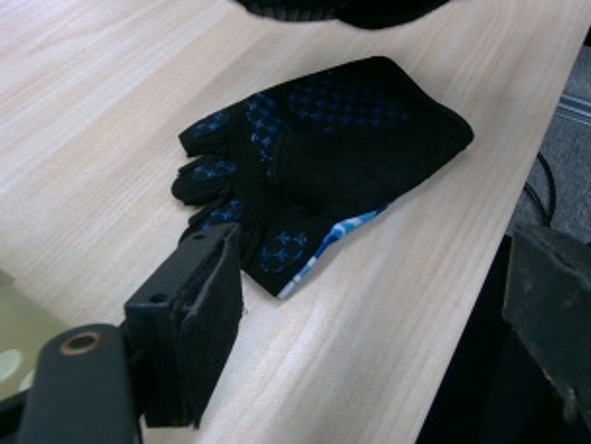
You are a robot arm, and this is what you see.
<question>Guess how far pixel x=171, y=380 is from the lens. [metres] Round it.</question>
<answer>0.07</answer>
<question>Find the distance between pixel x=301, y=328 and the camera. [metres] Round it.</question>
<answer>0.15</answer>
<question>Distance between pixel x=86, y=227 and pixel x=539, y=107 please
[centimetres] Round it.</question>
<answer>22</answer>
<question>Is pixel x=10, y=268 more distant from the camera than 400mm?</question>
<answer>No</answer>
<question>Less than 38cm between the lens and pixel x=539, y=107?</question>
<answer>Yes</answer>
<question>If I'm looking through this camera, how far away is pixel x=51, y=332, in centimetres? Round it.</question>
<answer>12</answer>
